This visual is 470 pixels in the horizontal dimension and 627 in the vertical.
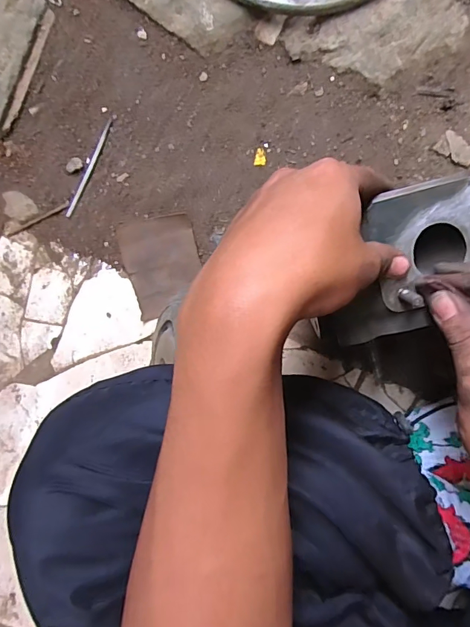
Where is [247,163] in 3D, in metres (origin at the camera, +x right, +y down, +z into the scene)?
(0.013, -0.154, 0.444)

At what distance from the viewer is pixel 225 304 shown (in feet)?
0.600

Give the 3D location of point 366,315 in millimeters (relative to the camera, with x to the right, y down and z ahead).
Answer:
(90, 1, 293)

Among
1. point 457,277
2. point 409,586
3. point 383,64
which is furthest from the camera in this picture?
point 383,64

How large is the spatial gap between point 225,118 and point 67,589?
413 millimetres

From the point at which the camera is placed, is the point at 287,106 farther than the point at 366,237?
Yes

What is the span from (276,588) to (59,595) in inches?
4.55

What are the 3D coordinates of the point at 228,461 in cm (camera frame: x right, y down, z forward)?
(-0.3, 6.4, 18.9)

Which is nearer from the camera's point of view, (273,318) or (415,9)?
(273,318)

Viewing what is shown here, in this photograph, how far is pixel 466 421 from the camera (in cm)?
25.1

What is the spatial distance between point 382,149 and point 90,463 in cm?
39.8

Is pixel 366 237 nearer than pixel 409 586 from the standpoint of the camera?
Yes

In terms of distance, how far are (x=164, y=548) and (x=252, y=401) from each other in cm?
7.9

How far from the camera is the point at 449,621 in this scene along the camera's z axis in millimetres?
378

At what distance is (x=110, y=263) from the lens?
1.473 ft

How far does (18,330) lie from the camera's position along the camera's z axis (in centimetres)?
44.9

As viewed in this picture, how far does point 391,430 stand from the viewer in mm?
351

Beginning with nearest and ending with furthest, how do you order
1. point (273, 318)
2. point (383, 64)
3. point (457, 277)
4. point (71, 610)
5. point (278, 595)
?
1. point (273, 318)
2. point (278, 595)
3. point (71, 610)
4. point (457, 277)
5. point (383, 64)

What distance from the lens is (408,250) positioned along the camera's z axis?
278 millimetres

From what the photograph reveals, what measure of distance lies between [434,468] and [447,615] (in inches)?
5.32

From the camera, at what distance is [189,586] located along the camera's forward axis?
18.9 cm

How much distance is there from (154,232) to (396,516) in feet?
1.092

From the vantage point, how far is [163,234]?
17.57 inches
